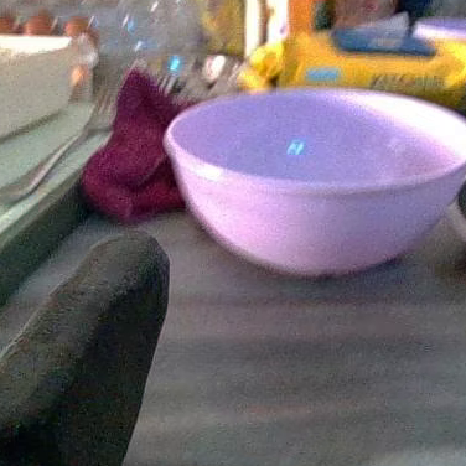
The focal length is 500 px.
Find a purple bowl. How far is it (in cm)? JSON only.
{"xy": [319, 172], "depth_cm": 27.4}
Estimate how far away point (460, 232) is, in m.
0.218
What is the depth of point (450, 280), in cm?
23.2
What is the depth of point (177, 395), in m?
0.171
